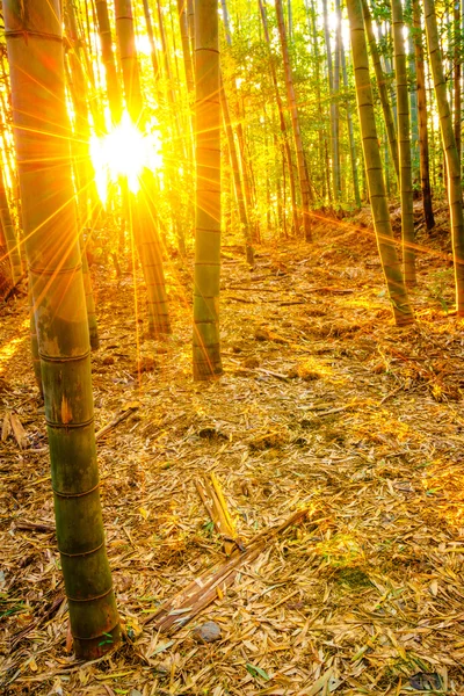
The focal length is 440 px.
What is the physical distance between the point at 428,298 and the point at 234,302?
290 cm

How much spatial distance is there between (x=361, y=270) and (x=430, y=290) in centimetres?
243

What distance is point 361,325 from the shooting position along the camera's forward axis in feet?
17.1

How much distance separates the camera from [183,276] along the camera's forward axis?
30.6 ft

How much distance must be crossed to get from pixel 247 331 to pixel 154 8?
14.0 m

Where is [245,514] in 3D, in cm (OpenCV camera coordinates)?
(7, 92, 243)

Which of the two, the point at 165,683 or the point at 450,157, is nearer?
the point at 165,683

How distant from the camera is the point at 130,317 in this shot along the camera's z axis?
6789 mm

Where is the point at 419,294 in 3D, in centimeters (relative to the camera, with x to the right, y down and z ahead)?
(269, -78, 630)

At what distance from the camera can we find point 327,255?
10430 millimetres

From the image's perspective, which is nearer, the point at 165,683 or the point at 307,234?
the point at 165,683

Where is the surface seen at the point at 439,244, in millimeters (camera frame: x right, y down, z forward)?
(4109, -2060, 8695)

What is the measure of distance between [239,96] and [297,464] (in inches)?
513

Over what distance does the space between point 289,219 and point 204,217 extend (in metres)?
17.7

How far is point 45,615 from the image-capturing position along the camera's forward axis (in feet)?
6.27

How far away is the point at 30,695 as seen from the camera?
1.56 meters

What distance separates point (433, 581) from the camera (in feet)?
6.14

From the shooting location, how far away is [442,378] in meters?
3.70

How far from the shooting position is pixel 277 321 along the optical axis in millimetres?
5910

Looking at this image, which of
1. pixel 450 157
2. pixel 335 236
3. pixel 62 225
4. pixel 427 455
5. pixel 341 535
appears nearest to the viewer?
pixel 62 225

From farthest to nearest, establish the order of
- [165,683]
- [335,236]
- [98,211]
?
1. [335,236]
2. [98,211]
3. [165,683]

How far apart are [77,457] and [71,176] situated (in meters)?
0.92

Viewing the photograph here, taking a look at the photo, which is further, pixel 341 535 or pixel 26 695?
pixel 341 535
